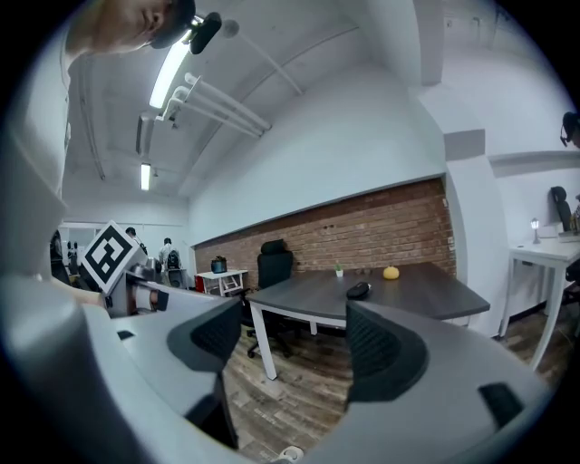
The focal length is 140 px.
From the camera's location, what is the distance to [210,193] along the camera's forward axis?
9.029 feet

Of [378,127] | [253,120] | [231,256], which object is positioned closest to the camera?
[378,127]

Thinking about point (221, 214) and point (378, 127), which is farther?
point (221, 214)

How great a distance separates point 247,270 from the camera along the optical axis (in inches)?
82.41

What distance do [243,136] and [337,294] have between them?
2.77 meters

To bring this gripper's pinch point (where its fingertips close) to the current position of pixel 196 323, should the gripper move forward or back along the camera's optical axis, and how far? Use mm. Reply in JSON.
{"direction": "back", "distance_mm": 60}

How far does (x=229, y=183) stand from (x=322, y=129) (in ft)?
5.84

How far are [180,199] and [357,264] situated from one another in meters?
5.12

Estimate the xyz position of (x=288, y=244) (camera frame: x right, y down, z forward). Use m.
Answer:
(-0.043, 0.131, 1.634)

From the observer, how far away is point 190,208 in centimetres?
371.1

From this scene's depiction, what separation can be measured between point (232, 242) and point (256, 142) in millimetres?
1752

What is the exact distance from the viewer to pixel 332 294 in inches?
27.29

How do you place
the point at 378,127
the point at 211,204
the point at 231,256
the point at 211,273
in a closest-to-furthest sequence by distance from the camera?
the point at 378,127, the point at 211,273, the point at 231,256, the point at 211,204

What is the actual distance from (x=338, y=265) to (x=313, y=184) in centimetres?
81.2

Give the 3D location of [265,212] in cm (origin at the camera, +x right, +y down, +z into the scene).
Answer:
(-34.3, -26.4, 168.6)

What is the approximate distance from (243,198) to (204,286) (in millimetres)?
1777

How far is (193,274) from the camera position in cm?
359.5

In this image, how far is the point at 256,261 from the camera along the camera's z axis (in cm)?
197.6

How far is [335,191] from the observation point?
1171mm

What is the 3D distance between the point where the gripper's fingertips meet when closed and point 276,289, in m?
0.90

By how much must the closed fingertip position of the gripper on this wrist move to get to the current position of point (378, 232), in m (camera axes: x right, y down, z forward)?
(0.760, -0.062, 0.969)

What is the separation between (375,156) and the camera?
37.80 inches

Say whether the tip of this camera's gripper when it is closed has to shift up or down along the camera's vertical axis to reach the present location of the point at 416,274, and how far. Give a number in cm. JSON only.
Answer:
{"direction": "down", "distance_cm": 20.7}

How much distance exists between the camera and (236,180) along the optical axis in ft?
6.99

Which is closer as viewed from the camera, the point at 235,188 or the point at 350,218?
the point at 350,218

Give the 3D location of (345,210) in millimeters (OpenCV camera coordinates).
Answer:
(515, -219, 1251)

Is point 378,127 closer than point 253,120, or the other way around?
point 378,127
